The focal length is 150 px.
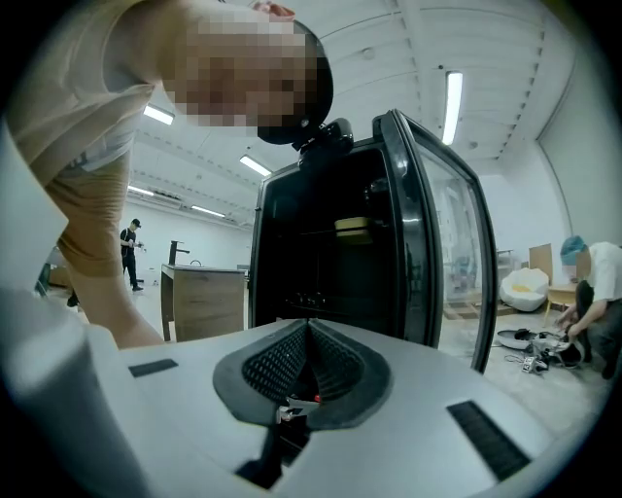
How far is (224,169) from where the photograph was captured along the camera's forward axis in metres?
2.87

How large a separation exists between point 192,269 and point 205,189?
413.3cm

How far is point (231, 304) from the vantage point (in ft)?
3.02

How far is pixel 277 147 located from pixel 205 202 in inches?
133.77

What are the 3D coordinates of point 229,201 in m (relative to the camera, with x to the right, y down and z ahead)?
(-2.709, -1.480, 4.472)

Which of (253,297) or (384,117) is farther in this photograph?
(253,297)

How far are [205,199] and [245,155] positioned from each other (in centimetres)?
297.1

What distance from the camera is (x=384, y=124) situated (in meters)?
0.23

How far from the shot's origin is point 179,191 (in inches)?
131.77

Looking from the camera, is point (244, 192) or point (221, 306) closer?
point (221, 306)

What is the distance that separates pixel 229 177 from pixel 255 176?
0.60 meters

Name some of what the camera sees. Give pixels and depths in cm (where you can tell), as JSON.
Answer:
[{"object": "black fridge", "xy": [330, 262]}, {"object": "floor", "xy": [521, 388]}, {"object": "wooden cabinet", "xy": [204, 302], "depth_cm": 76.3}, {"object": "tap", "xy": [172, 253]}, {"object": "glass door", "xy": [442, 233]}]

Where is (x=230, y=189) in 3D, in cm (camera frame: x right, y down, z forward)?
(-224.9, -160.1, 370.7)

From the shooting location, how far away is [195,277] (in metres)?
0.73

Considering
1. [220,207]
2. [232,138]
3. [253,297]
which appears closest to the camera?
[253,297]

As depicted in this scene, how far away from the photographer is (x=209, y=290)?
79.9cm

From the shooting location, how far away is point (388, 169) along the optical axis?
0.24 meters

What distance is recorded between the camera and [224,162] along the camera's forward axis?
265.0 cm
